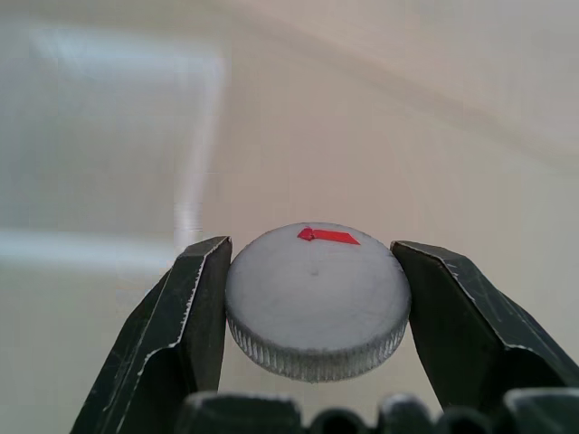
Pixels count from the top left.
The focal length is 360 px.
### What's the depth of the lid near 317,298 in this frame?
From the viewpoint of this photo, the lid near 317,298 is 8.0 centimeters away.

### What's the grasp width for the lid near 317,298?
The width across the lid near 317,298 works out to 4.3 centimeters.

